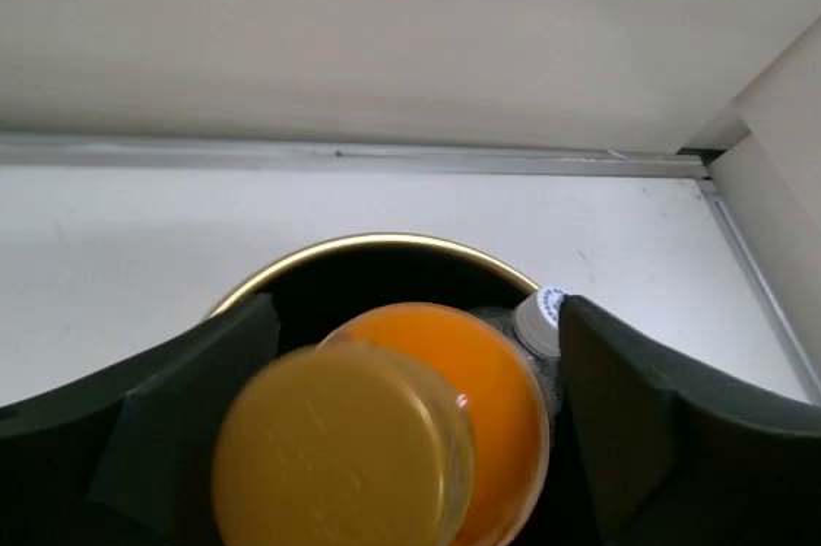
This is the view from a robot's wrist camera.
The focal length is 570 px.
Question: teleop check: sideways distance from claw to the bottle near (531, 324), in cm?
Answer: 4.9 cm right

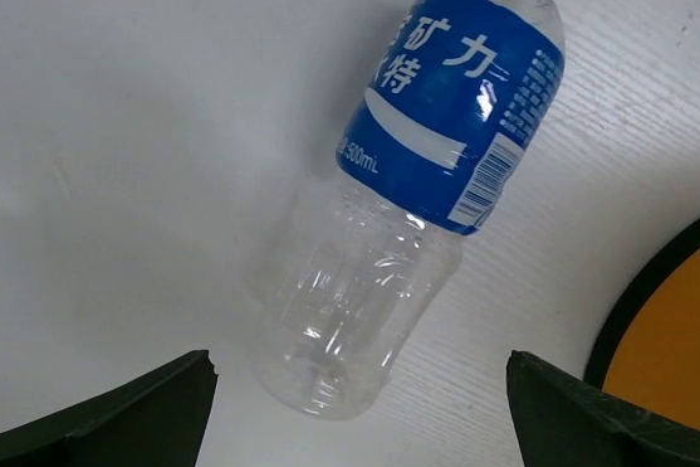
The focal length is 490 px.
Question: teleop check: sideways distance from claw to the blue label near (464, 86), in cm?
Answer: 3.4 cm right

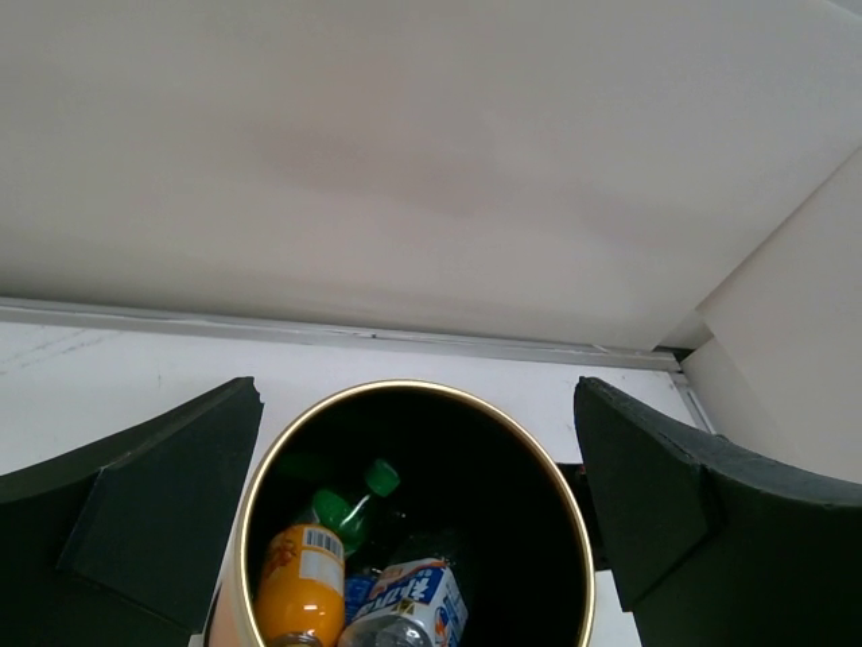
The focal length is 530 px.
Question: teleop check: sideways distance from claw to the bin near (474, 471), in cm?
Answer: 3.8 cm right

